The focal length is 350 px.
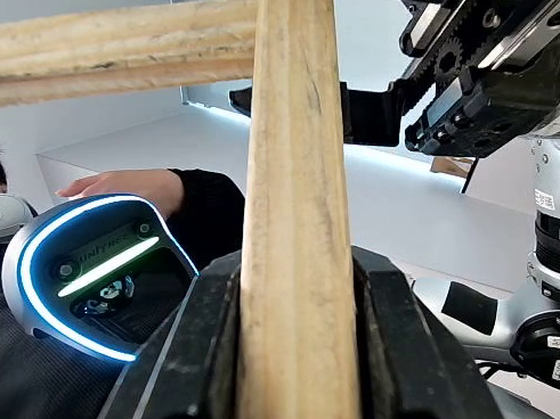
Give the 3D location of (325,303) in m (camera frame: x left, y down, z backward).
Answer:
(-0.009, 0.018, -0.065)

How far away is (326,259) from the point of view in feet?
0.228

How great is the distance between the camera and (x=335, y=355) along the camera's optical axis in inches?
2.39

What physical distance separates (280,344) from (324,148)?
4.7 cm

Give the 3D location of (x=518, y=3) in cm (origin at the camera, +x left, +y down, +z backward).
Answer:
(-7.5, -6.4, -11.2)

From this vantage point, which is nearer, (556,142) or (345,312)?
(345,312)

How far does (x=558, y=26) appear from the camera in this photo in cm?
11.0

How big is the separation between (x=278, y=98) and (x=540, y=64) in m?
0.110

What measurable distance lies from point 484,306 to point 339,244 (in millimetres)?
291

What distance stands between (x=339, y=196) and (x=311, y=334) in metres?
0.031

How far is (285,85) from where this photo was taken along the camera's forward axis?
0.307ft

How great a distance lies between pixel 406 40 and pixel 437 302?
0.222 metres

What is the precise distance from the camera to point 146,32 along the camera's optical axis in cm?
11.6

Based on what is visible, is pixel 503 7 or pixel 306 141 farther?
pixel 503 7

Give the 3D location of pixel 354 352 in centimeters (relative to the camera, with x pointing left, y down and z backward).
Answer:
(-1.4, 2.7, -6.2)

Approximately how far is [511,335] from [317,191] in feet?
0.921

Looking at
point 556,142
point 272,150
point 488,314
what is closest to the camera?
point 272,150

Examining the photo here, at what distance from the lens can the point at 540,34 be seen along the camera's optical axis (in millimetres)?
115

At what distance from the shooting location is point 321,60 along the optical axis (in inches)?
3.80

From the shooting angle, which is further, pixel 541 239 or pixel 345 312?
pixel 541 239

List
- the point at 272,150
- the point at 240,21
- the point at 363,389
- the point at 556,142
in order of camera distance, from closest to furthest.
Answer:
the point at 363,389 < the point at 272,150 < the point at 240,21 < the point at 556,142

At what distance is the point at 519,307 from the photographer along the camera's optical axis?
269 millimetres

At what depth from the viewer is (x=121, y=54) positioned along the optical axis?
0.114 meters
